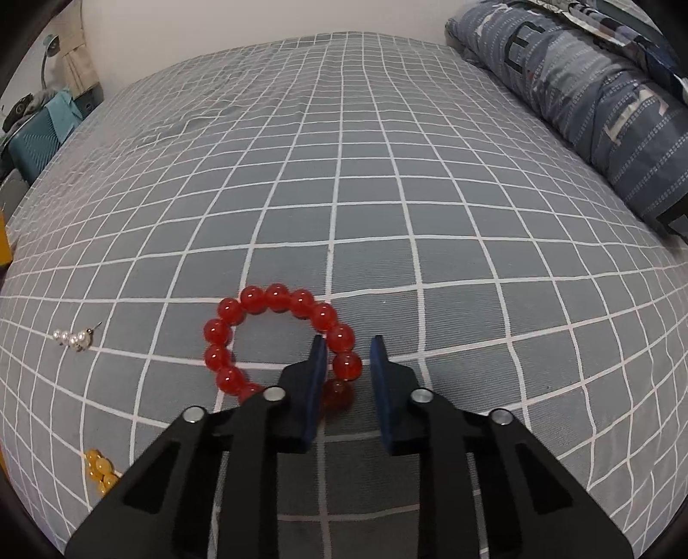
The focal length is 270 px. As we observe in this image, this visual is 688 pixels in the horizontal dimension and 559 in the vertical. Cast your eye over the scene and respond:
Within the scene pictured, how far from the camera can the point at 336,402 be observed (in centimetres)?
10.2

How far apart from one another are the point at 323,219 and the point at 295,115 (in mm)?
234

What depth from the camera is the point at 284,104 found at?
1.090 feet

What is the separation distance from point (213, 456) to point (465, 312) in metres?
0.129

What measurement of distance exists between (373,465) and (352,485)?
0.49 inches

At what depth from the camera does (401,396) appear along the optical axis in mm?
81

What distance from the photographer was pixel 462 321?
4.98 inches

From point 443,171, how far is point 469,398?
0.190 m

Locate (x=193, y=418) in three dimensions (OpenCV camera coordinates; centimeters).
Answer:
(-4.7, 4.1, 6.1)

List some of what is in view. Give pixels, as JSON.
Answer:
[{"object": "red bead bracelet", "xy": [252, 300]}, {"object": "folded blue quilt", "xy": [602, 99]}]

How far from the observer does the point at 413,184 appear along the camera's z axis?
198 millimetres

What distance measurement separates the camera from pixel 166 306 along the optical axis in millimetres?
128

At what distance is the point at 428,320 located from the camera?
0.127 meters

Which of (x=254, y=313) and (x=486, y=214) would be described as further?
(x=486, y=214)

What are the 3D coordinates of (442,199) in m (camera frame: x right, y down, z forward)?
(0.069, -0.062, 0.187)

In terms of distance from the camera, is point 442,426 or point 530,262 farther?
point 530,262

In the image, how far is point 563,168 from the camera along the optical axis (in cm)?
25.8

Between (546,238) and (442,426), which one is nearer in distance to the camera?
(442,426)
